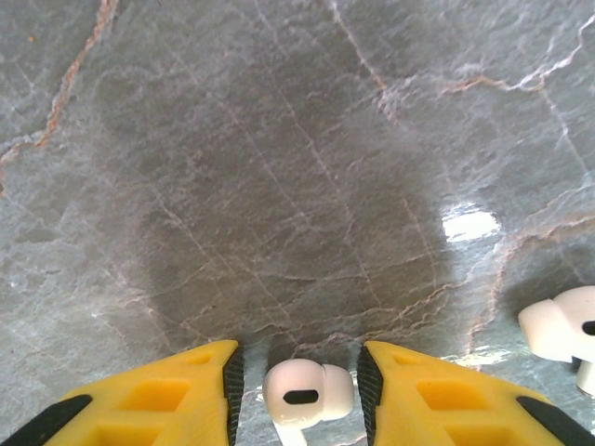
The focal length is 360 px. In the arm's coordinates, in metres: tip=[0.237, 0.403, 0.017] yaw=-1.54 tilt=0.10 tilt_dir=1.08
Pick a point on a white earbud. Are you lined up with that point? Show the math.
White earbud: pixel (305, 395)
Going straight down, the gripper lands at: (302, 356)
Offset right in the picture ≈ 0.002 m
Offset up in the picture ≈ -0.001 m
Picture right, in the arm's axes = (cos(yaw), sin(yaw)) = (cos(-1.54), sin(-1.54)) = (0.031, -1.000)
Picture up, in the arm's axes = (-sin(yaw), cos(yaw)) = (1.000, 0.031)
Move = offset right × picture right + offset up × picture up = 0.002 × (0.031, -1.000) + (-0.001) × (1.000, 0.031) = (-0.001, -0.002) m
Target = tip + move = (0.237, 0.403) + (-0.001, -0.002) = (0.236, 0.401) m
Distance to move = √((-0.001)² + (-0.002)²) = 0.002 m
Lined up (within 0.02 m)? 0.002 < 0.02, so yes
